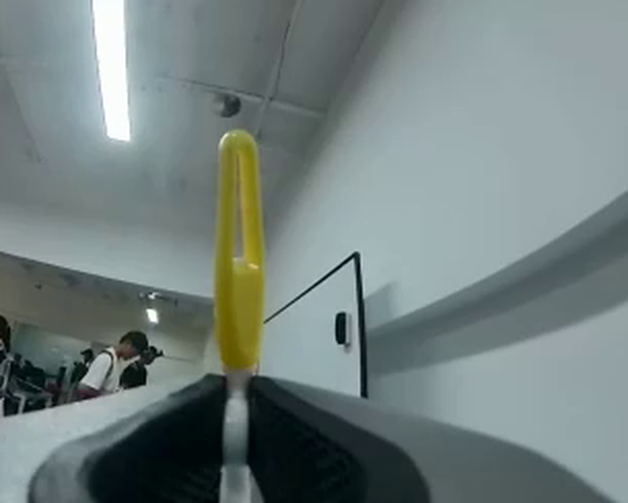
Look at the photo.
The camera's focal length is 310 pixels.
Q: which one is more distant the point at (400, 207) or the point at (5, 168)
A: point at (5, 168)
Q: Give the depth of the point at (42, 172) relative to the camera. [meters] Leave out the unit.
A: 2.73
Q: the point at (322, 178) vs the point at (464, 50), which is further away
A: point at (322, 178)
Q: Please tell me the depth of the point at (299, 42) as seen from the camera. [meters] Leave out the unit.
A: 1.86
